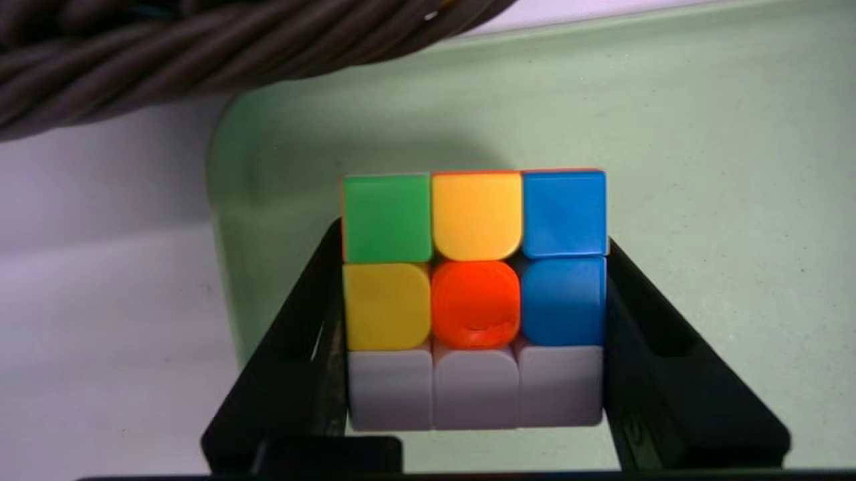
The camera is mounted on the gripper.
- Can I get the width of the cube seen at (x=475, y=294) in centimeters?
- Around 1.8 centimetres, I'd say.
